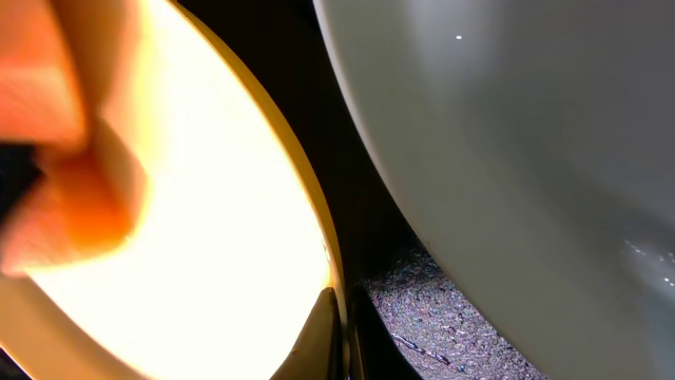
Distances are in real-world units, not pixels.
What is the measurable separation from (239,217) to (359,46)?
65 millimetres

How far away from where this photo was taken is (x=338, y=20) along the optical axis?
0.222 ft

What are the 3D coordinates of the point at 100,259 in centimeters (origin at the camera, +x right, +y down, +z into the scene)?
(-9.7, 2.9, 14.0)

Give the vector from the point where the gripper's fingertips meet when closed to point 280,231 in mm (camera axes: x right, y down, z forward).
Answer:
(-16, -22, 7)

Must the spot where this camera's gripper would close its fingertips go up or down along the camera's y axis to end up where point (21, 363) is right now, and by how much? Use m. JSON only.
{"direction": "down", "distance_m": 0.043}

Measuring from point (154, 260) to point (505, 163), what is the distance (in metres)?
0.129

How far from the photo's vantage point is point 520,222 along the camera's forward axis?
0.240ft

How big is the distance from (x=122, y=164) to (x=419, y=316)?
0.360 ft

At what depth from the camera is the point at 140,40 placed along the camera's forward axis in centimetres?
9.7

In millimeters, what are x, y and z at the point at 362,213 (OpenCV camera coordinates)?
(8, 7, 93)

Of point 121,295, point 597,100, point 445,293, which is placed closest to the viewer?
point 597,100

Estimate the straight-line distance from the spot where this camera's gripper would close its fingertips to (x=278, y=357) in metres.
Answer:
0.038

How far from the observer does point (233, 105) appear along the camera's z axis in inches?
3.60

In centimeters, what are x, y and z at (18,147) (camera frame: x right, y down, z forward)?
(-9.9, -1.3, 10.6)

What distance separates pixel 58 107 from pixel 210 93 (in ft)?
0.180

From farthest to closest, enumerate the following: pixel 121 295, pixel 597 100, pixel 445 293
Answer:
pixel 121 295 > pixel 445 293 > pixel 597 100

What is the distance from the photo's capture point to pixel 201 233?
0.391 feet

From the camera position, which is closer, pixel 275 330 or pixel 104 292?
pixel 275 330

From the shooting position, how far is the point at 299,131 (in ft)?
0.298

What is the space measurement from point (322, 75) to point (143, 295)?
123mm

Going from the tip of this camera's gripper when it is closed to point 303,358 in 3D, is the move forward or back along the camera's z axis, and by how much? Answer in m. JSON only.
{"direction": "back", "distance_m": 0.036}

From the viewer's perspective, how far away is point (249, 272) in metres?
0.114

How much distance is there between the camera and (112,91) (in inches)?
4.23

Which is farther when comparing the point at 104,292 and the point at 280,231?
the point at 104,292

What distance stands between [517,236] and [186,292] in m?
0.119

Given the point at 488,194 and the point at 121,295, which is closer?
the point at 488,194

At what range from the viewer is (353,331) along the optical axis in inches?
2.82
